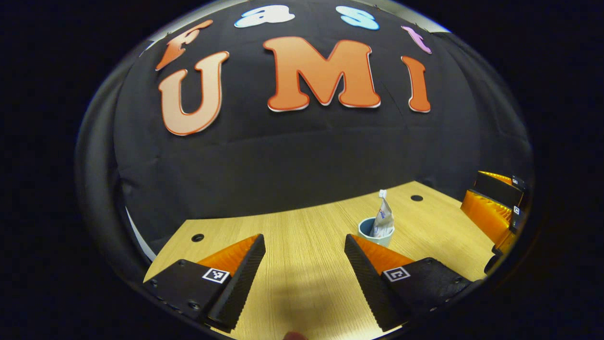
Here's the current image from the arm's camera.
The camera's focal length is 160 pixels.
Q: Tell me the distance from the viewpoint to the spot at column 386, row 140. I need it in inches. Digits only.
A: 17.8
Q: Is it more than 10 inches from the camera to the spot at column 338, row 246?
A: yes
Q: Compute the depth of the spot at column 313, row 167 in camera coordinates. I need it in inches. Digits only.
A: 17.7
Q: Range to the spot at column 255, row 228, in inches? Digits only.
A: 17.4
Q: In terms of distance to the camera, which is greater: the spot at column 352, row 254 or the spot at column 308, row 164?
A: spot at column 308, row 164
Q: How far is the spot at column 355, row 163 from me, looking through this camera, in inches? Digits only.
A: 18.4
